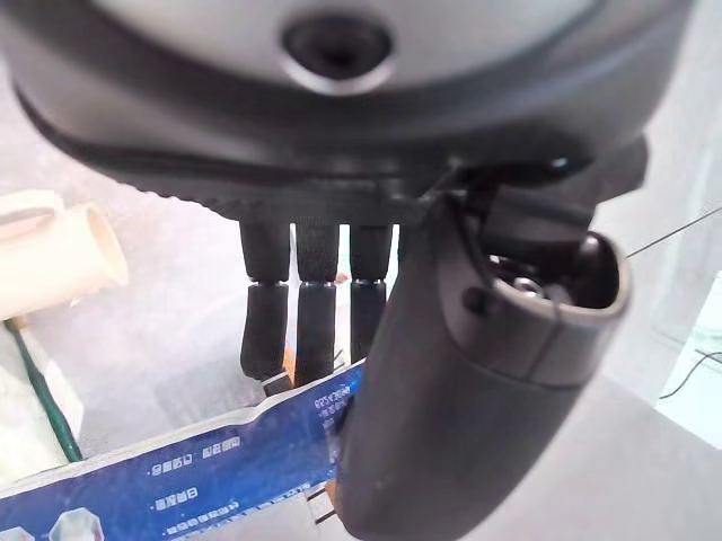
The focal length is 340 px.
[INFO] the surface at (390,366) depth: 6.8cm.
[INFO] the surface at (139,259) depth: 38.1cm.
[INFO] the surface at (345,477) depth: 9.0cm.
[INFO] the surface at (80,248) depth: 28.5cm.
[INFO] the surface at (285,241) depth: 14.4cm.
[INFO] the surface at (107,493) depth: 10.6cm.
